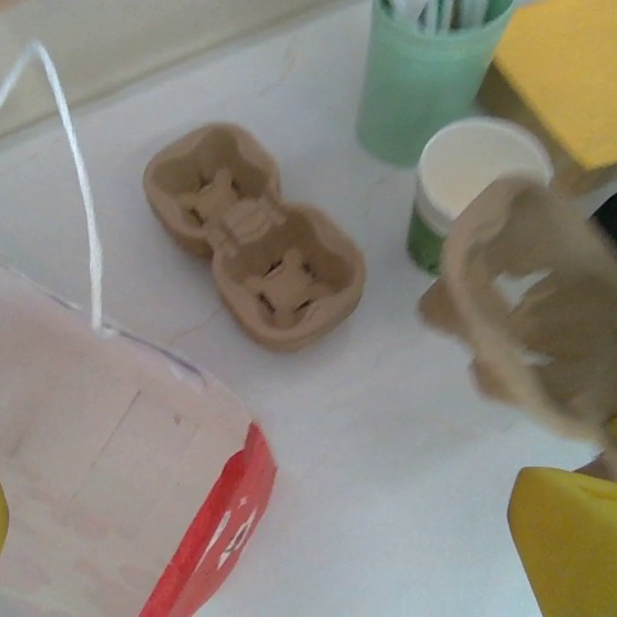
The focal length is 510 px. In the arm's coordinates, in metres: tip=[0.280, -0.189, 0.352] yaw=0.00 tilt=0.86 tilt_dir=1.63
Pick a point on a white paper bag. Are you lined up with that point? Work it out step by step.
White paper bag: at (30, 426)
Where the gripper would land if lowered straight down: (288, 517)
Error right in the image ≈ -0.227 m
Error up in the image ≈ 0.077 m
Image right, in the arm's axes = (cos(yaw), sin(yaw)) = (cos(0.00), sin(0.00)) = (1.000, 0.000)
Image up, in the arm's axes = (-sin(yaw), cos(yaw)) = (0.000, 1.000)
Move = error right * image right + error up * image up = -0.227 * (1.000, 0.000) + 0.077 * (0.000, 1.000) = (-0.227, 0.077) m
New position = tip + move = (0.280, -0.189) + (-0.227, 0.077) = (0.053, -0.112) m
Distance to move = sqrt((-0.227)^2 + 0.077^2) = 0.240 m
Lined up (within 0.02 m)? 0.240 >= 0.02, so no
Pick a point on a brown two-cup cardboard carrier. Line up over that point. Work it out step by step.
Brown two-cup cardboard carrier: at (253, 237)
Where the gripper would land if lowered straight down: (288, 517)
Error right in the image ≈ -0.018 m
Error up in the image ≈ 0.208 m
Image right, in the arm's axes = (cos(yaw), sin(yaw)) = (cos(0.00), sin(0.00)) = (1.000, 0.000)
Image up, in the arm's axes = (-sin(yaw), cos(yaw)) = (0.000, 1.000)
Move = error right * image right + error up * image up = -0.018 * (1.000, 0.000) + 0.208 * (0.000, 1.000) = (-0.018, 0.208) m
New position = tip + move = (0.280, -0.189) + (-0.018, 0.208) = (0.262, 0.019) m
Distance to move = sqrt((-0.018)^2 + 0.208^2) = 0.209 m
Lined up before the move (within 0.02 m)? 0.209 >= 0.02, so no
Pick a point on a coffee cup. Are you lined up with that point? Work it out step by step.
Coffee cup: at (478, 169)
Where the gripper would land if lowered straight down: (288, 517)
Error right in the image ≈ 0.145 m
Error up in the image ≈ 0.223 m
Image right, in the arm's axes = (cos(yaw), sin(yaw)) = (cos(0.00), sin(0.00)) = (1.000, 0.000)
Image up, in the arm's axes = (-sin(yaw), cos(yaw)) = (0.000, 1.000)
Move = error right * image right + error up * image up = 0.145 * (1.000, 0.000) + 0.223 * (0.000, 1.000) = (0.145, 0.223) m
New position = tip + move = (0.280, -0.189) + (0.145, 0.223) = (0.425, 0.034) m
Distance to move = sqrt(0.145^2 + 0.223^2) = 0.266 m
Lined up (within 0.02 m)? 0.266 >= 0.02, so no
